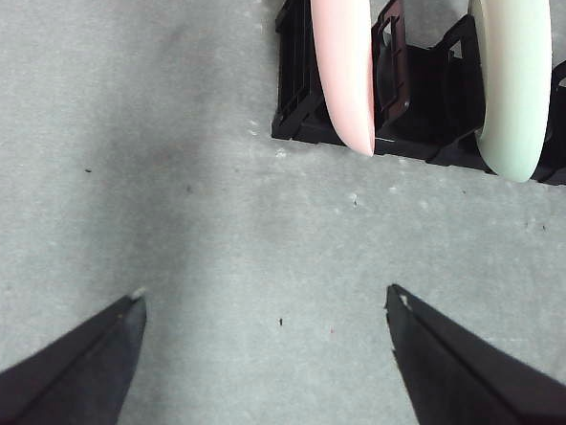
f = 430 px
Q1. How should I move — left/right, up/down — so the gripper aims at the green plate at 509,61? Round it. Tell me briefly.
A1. About 0.16 metres to the right and 0.05 metres up.

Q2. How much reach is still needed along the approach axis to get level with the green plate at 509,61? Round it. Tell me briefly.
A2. About 0.19 metres, forward only.

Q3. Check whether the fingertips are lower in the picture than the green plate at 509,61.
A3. Yes.

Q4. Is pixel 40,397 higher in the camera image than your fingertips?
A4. No.

